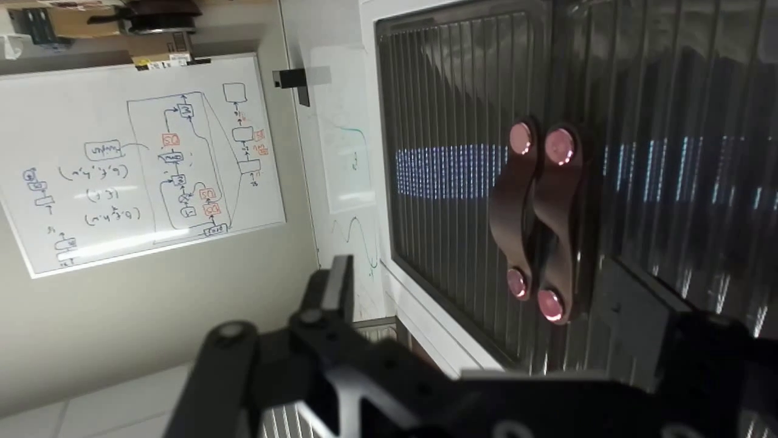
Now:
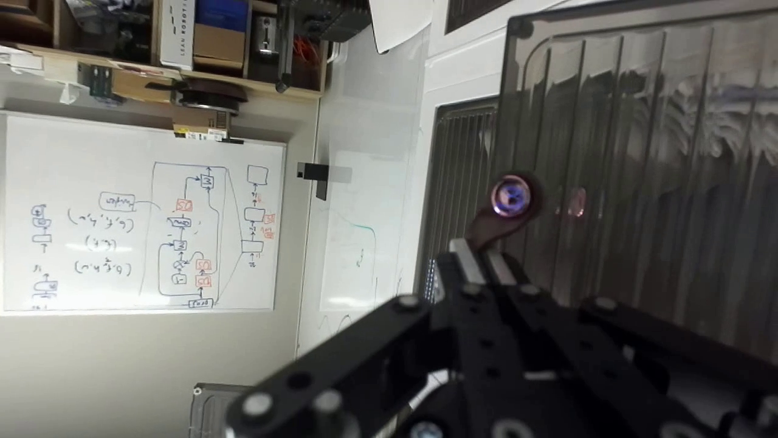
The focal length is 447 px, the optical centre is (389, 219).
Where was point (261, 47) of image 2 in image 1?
out of view
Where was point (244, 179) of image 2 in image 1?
[222, 100]
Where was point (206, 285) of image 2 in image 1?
[216, 212]
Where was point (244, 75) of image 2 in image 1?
out of view
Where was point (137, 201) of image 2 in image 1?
[122, 145]
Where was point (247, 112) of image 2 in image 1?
[204, 26]
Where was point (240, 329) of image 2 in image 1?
[260, 247]
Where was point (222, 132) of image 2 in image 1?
[185, 55]
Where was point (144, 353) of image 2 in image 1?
[178, 285]
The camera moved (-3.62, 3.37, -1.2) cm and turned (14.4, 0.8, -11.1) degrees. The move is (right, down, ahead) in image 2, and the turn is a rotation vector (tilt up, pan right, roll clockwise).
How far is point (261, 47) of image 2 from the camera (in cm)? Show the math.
In image 1: out of view, so can't triangulate
Depth by eye: about 226.8 cm
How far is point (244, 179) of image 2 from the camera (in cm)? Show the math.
In image 1: (222, 100)
Lens distortion: small
Without the rotation = (222, 100) rotated by (-14.4, -0.8, 11.1) degrees = (237, 185)
Shift in x = 237 - 244 = -7 px, too small to triangulate
Depth by eye: about 251.1 cm
